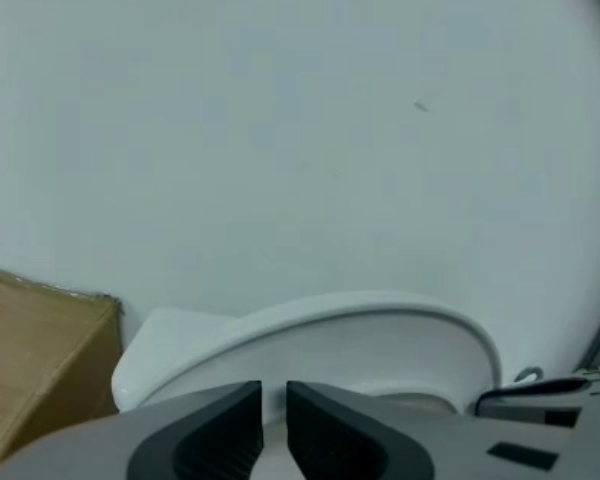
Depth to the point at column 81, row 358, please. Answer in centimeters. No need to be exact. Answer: 18 centimeters
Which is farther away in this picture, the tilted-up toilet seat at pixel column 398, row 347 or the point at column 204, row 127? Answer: the point at column 204, row 127
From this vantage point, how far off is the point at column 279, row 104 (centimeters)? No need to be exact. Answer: 28 centimeters
